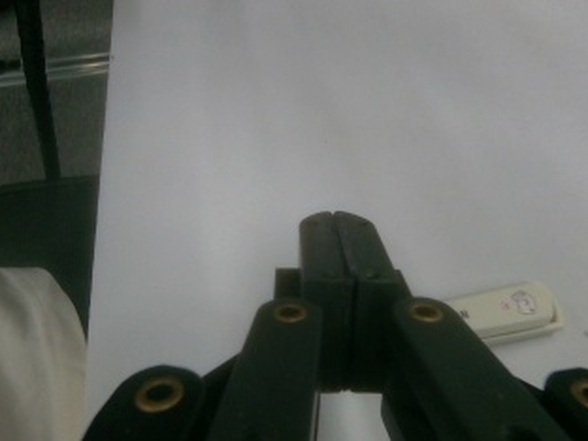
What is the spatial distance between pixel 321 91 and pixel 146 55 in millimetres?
78

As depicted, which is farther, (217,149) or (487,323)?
(217,149)

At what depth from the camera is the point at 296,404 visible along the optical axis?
50 millimetres

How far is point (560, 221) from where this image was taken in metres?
0.140

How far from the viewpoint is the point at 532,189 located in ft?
0.483

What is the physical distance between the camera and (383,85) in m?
0.173

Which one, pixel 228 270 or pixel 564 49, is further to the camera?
pixel 564 49

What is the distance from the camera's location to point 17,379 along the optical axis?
0.174 metres

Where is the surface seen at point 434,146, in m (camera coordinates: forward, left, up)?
(0.156, -0.054, 0.029)

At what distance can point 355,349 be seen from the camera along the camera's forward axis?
0.251 feet

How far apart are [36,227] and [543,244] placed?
321 mm

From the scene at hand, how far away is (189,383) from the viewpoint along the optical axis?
56 mm

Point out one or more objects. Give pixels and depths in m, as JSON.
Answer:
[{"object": "metal rail", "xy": [14, 76], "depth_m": 1.035}, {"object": "small white USB stick", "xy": [507, 310], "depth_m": 0.122}]

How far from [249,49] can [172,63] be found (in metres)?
0.034

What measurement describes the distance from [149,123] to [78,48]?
1.165 meters

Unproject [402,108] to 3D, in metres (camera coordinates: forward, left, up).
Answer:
(0.166, -0.044, 0.046)

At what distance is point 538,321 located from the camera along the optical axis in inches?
4.78

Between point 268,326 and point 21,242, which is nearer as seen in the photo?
point 268,326
